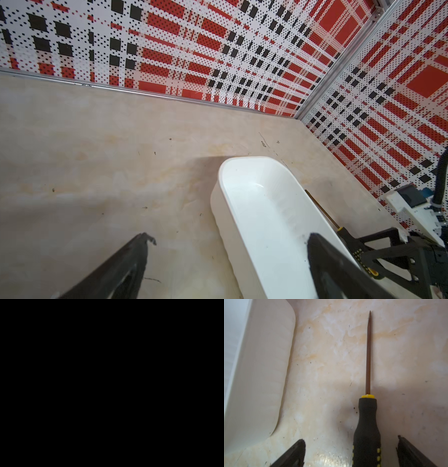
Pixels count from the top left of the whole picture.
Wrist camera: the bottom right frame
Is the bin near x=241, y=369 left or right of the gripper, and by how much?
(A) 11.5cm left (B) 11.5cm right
A
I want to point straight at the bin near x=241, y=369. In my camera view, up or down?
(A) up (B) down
A
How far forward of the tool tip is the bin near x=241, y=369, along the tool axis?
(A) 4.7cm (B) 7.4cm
A
